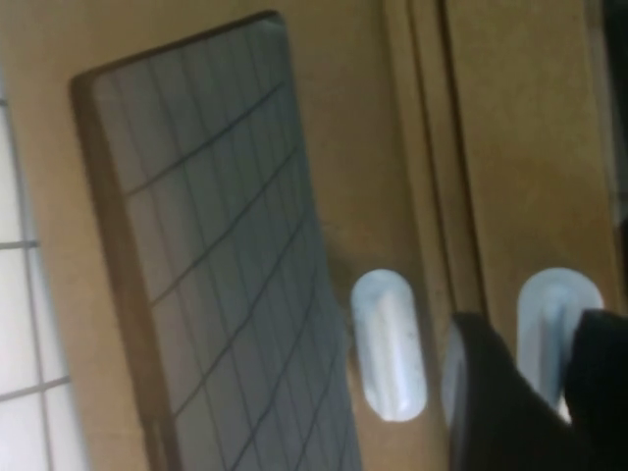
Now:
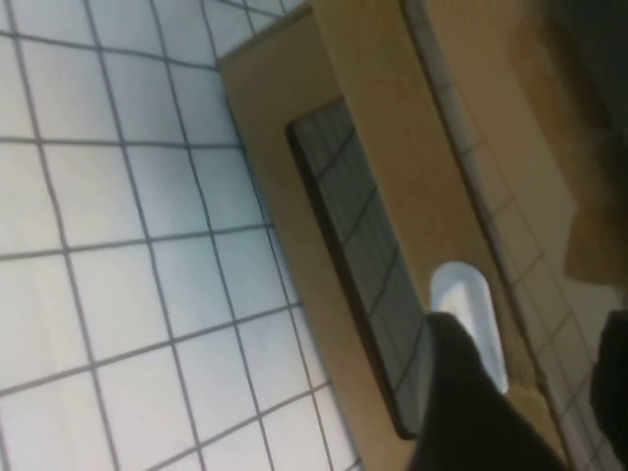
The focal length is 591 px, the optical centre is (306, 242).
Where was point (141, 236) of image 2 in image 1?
out of view
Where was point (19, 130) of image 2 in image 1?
out of view
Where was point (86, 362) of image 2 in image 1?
out of view
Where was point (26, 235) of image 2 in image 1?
out of view
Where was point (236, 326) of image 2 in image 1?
out of view
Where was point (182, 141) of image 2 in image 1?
out of view
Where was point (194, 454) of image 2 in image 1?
out of view
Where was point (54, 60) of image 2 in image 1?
out of view
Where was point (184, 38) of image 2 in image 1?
out of view
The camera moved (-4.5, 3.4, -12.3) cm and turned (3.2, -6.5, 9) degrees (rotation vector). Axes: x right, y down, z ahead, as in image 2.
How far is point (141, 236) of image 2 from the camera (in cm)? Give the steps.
Same point in image 1: out of view, so can't triangulate
Estimated depth ≈ 27.3 cm
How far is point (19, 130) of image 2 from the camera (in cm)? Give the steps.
Same point in image 1: out of view, so can't triangulate
Estimated depth ≈ 24.5 cm
